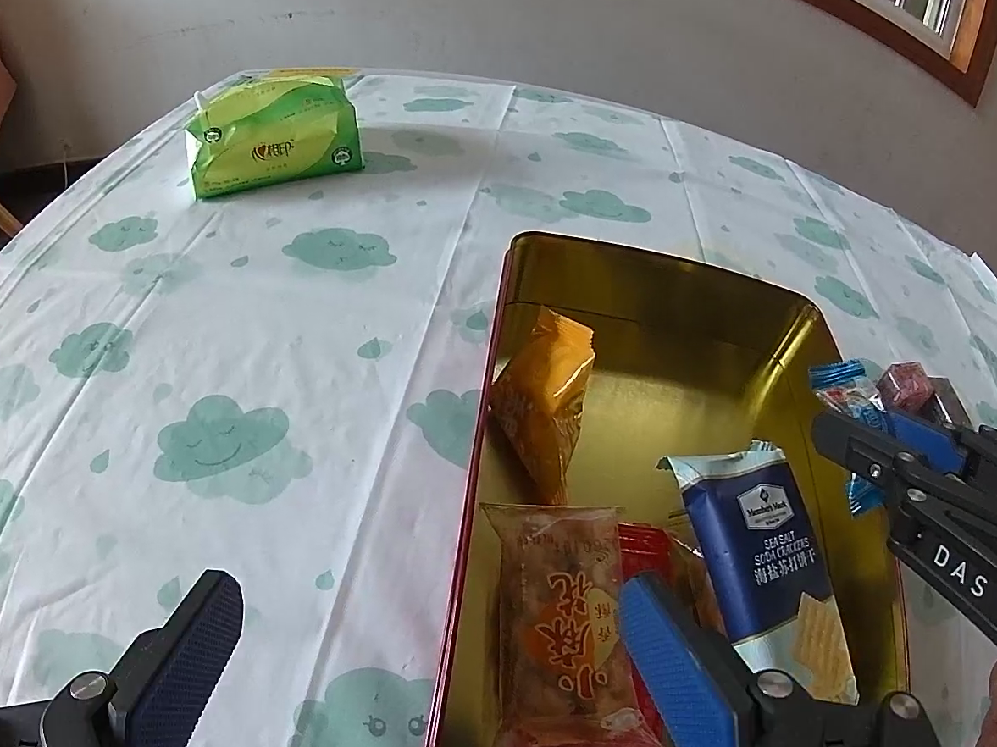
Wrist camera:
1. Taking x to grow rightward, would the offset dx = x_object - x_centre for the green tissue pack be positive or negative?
negative
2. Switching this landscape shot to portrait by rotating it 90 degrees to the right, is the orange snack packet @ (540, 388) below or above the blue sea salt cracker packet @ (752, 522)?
above
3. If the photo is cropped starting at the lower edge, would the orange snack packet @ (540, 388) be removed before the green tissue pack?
yes
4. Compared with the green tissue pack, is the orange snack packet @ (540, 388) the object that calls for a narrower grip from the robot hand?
yes
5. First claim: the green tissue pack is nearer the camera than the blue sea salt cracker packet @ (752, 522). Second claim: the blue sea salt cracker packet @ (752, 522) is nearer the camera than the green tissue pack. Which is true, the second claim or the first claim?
the second claim
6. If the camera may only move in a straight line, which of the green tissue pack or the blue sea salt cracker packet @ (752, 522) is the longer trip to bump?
the green tissue pack
